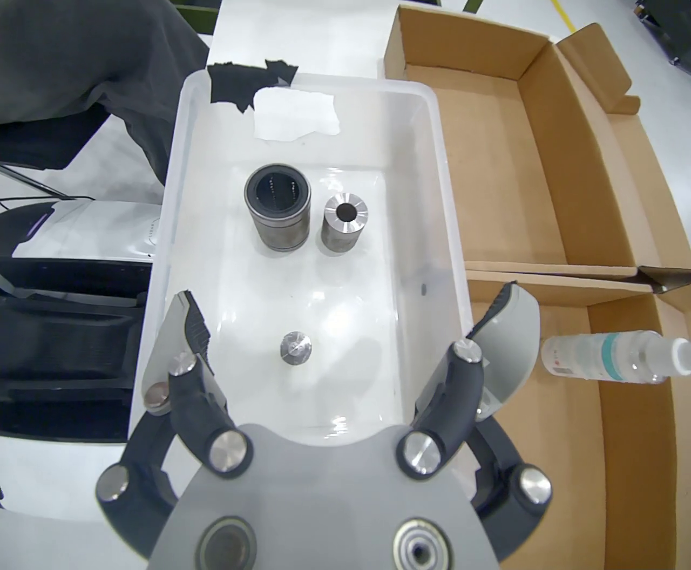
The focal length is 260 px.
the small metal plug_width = 2 centimeters
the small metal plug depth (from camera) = 19 centimeters
